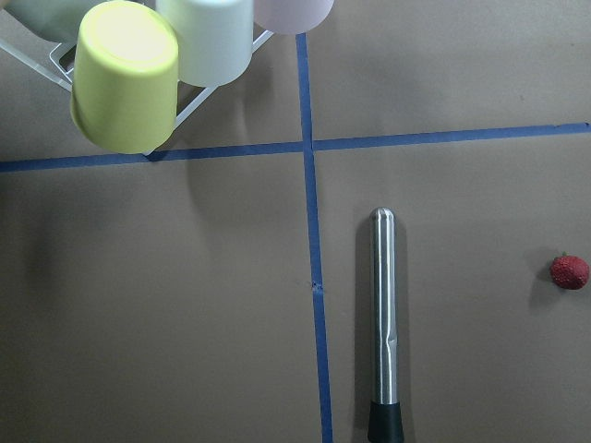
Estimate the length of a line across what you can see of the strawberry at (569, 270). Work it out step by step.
Actual size: about 2.9 cm
Edge pixels: (564, 288), (574, 256)
Size in pixels = sqrt((574 - 564)^2 + (288 - 256)^2) = 34 px
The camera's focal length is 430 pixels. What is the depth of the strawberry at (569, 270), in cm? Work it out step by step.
Distance from the camera = focal length * actual size / size in pixels = 430 * 2.9 / 34 = 36.7 cm
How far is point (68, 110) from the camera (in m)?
0.410
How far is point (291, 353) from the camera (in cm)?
39.8
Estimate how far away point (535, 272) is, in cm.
39.8
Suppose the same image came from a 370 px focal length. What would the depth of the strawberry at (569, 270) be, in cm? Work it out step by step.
Distance from the camera = focal length * actual size / size in pixels = 370 * 2.9 / 34 = 31.6 cm
